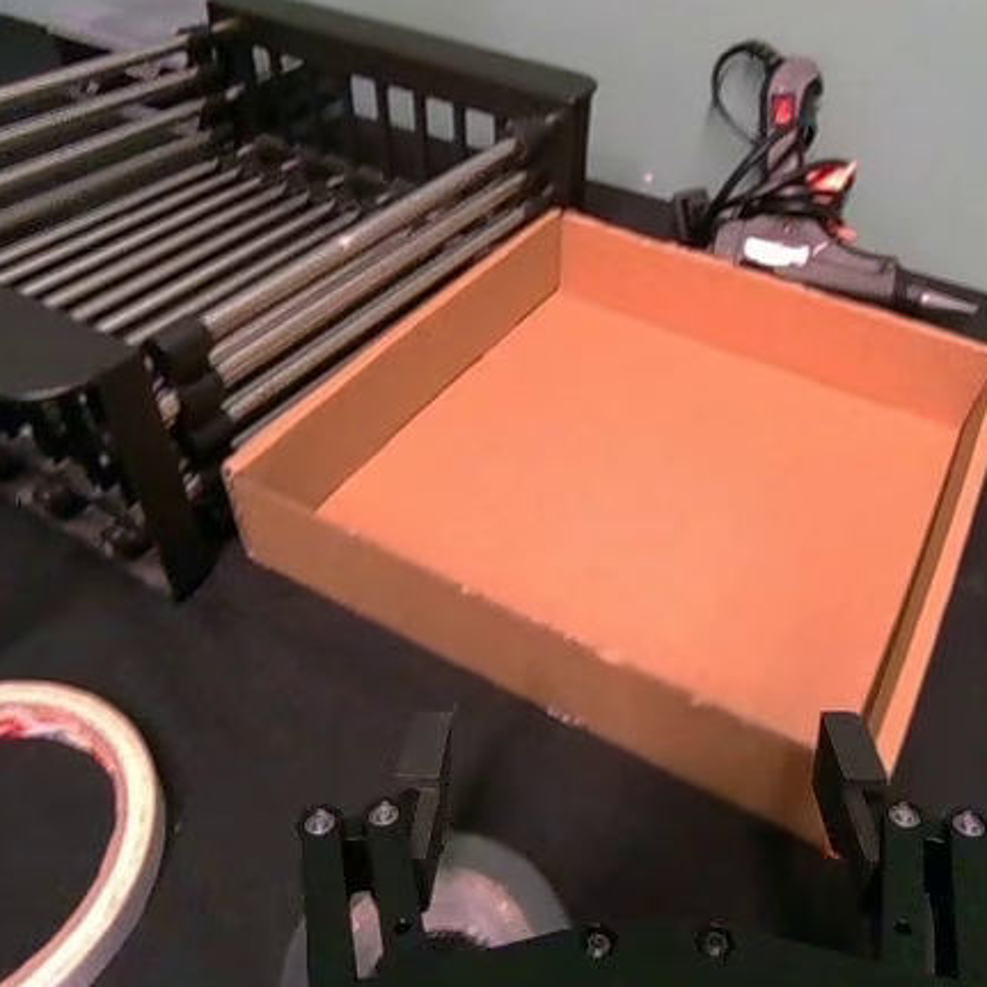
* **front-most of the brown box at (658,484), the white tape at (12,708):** the white tape
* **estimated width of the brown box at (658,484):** 20.2 centimetres
